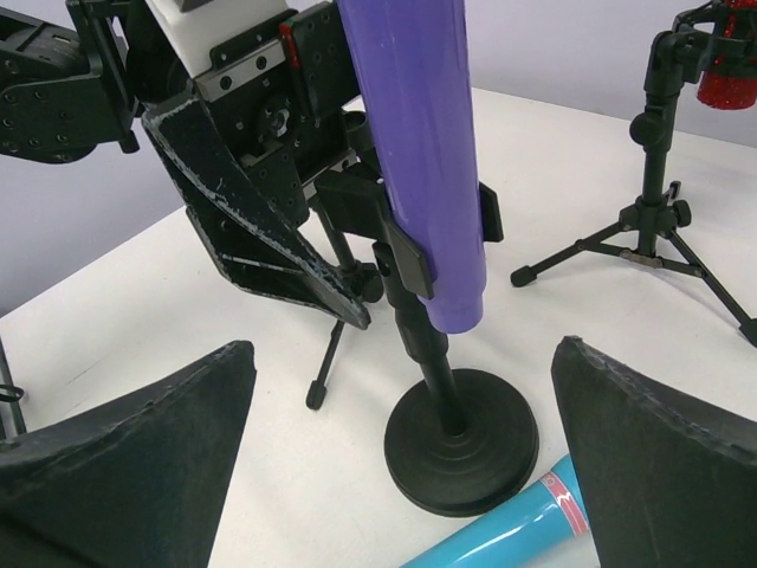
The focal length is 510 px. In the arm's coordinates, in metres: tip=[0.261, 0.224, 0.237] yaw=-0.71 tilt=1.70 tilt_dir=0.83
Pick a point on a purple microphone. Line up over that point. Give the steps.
Purple microphone: at (406, 34)
Going straight down, the gripper lands: below the image
Gap right in the image ~ 0.019 m
Gap up in the image ~ 0.044 m
Image right, in the arm's axes = (cos(yaw), sin(yaw)) = (cos(-0.71), sin(-0.71)) = (0.758, -0.652)
Image up, in the arm's axes = (-sin(yaw), cos(yaw)) = (0.652, 0.758)
Move = gap right * image right + gap up * image up = 0.019 * (0.758, -0.652) + 0.044 * (0.652, 0.758) = (0.043, 0.021) m
Goal = tip + move = (0.261, 0.224) + (0.043, 0.021) = (0.304, 0.245) m
Distance to move = sqrt(0.043**2 + 0.021**2) = 0.048 m
Lined up already (within 0.02 m)? 0.048 >= 0.02, so no
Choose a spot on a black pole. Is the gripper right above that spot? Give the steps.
Black pole: at (427, 346)
Going straight down, the gripper lands: below the image
Gap right in the image ~ -0.014 m
Gap up in the image ~ 0.087 m
Image right, in the arm's axes = (cos(yaw), sin(yaw)) = (cos(-0.71), sin(-0.71)) = (0.758, -0.652)
Image up, in the arm's axes = (-sin(yaw), cos(yaw)) = (0.652, 0.758)
Move = gap right * image right + gap up * image up = -0.014 * (0.758, -0.652) + 0.087 * (0.652, 0.758) = (0.046, 0.075) m
Goal = tip + move = (0.261, 0.224) + (0.046, 0.075) = (0.307, 0.299) m
Distance to move = sqrt(0.046**2 + 0.075**2) = 0.088 m
Lined up (within 0.02 m)? 0.088 >= 0.02, so no
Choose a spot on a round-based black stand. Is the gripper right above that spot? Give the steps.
Round-based black stand: at (461, 472)
Going straight down, the gripper lands: below the image
Gap right in the image ~ -0.017 m
Gap up in the image ~ 0.067 m
Image right, in the arm's axes = (cos(yaw), sin(yaw)) = (cos(-0.71), sin(-0.71)) = (0.758, -0.652)
Image up, in the arm's axes = (-sin(yaw), cos(yaw)) = (0.652, 0.758)
Move = gap right * image right + gap up * image up = -0.017 * (0.758, -0.652) + 0.067 * (0.652, 0.758) = (0.031, 0.062) m
Goal = tip + move = (0.261, 0.224) + (0.031, 0.062) = (0.292, 0.286) m
Distance to move = sqrt(0.031**2 + 0.062**2) = 0.069 m
Lined up (within 0.02 m)? 0.069 >= 0.02, so no
